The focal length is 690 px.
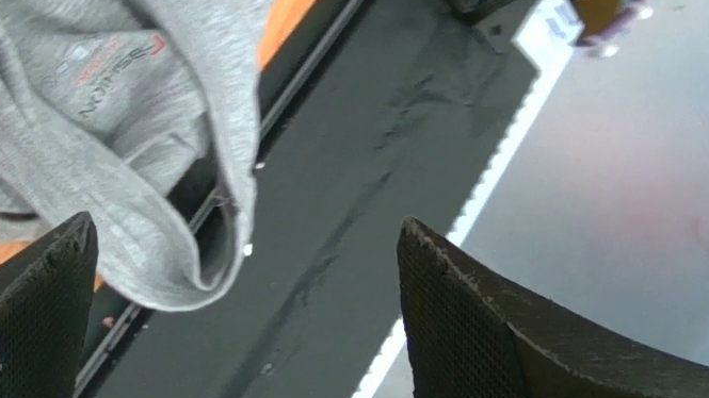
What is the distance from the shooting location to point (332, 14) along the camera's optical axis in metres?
0.33

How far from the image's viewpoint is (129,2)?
25.1 cm

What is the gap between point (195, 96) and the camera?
0.26 m

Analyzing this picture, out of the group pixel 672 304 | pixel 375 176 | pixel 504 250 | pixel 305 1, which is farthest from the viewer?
pixel 672 304

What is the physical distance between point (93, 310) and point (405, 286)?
0.17 m

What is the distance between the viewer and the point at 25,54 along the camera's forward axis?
0.748 ft

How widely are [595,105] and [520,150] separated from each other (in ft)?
0.25

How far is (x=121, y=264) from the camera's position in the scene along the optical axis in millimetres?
245

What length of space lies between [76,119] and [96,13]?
0.140ft

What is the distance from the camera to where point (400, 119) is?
0.36m

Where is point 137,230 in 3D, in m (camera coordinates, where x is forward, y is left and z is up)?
(0.246, 0.080, -0.011)

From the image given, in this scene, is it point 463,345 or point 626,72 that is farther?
point 626,72

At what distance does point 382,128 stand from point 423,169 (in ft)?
0.11

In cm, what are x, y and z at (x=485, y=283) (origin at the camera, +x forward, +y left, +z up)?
(11.0, -1.9, -1.3)

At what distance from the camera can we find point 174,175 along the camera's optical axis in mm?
260

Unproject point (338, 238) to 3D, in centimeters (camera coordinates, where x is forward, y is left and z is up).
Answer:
(33.9, 0.9, -1.9)

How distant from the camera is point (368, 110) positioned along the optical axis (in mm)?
343

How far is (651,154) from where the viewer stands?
508 millimetres

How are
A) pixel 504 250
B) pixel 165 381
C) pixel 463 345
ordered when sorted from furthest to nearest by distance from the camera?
pixel 504 250 → pixel 165 381 → pixel 463 345

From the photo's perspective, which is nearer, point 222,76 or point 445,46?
point 222,76

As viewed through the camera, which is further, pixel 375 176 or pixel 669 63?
pixel 669 63

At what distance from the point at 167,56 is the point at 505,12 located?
210 millimetres

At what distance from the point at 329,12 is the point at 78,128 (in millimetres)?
140
